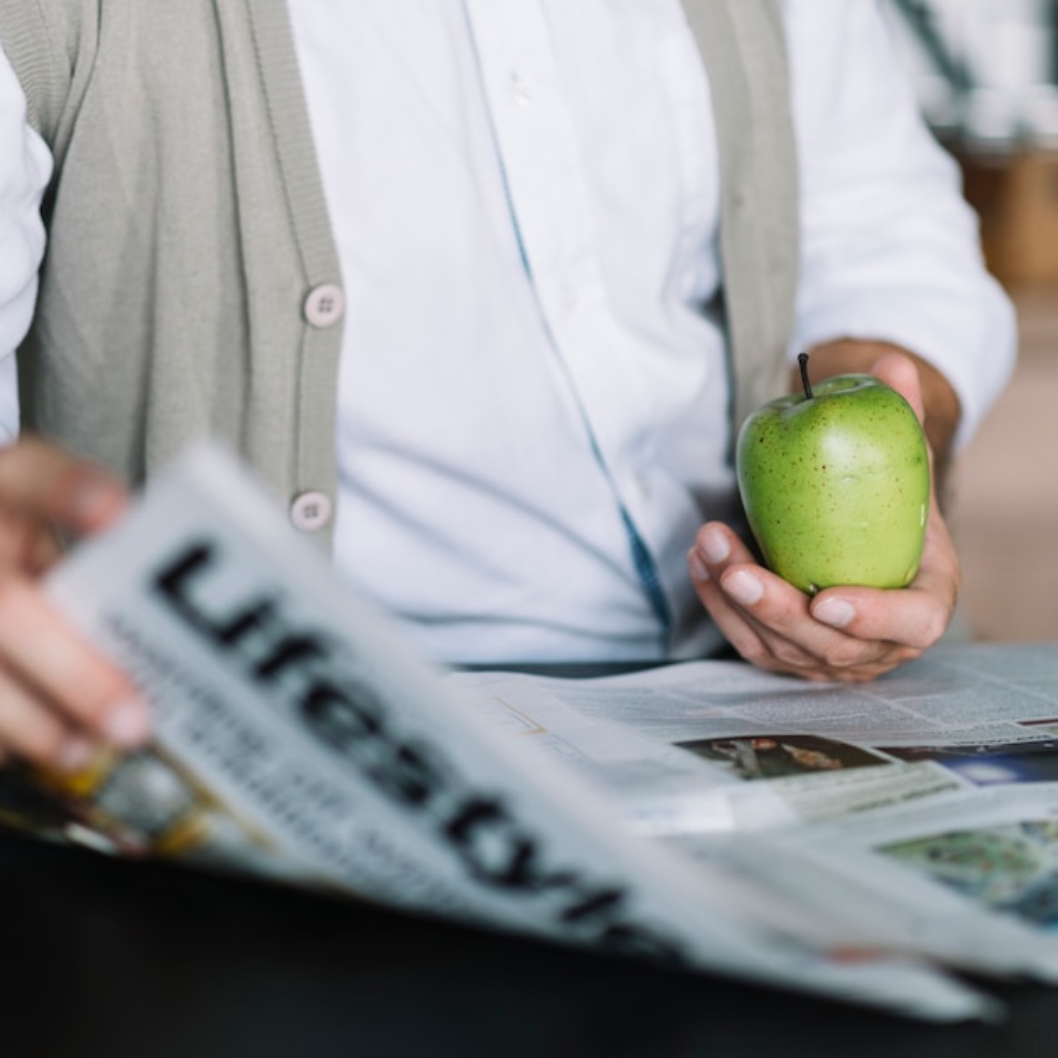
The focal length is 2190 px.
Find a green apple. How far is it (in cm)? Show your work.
Position in the image: (837, 484)
Edges: (805, 354), (857, 583)
Apparent size = sqrt((857 - 805)^2 + (583 - 354)^2) = 235 px
Actual size ≈ 8.9 cm
Distance from the camera = focal length * actual size / apparent size = 2190 * 8.9 / 235 = 82.9 cm
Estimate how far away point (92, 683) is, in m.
0.569
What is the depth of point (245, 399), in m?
0.899
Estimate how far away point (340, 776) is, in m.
0.571
